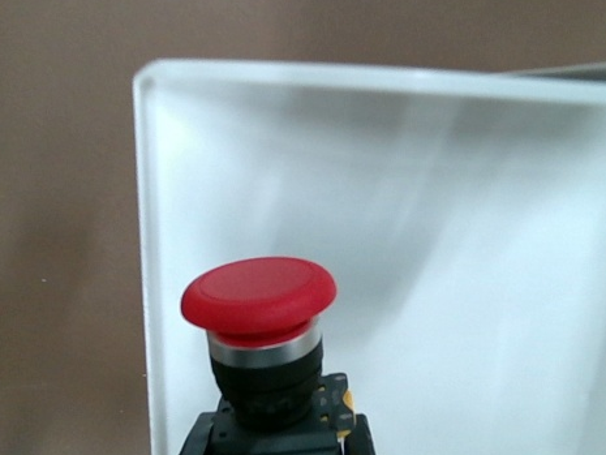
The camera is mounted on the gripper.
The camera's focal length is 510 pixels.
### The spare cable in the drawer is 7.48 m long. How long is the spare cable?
The spare cable is 7.48 m long.

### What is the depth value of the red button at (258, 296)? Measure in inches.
That's 5 in.

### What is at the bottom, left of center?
A red mushroom-style push button

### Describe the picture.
A red push button with a silver collar and black base is seen over a white tray on a brown surface.

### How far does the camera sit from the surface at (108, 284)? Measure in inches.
13 in or so.

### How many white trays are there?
There is one white tray.

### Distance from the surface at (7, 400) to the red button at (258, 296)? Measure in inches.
Close to 13 in.

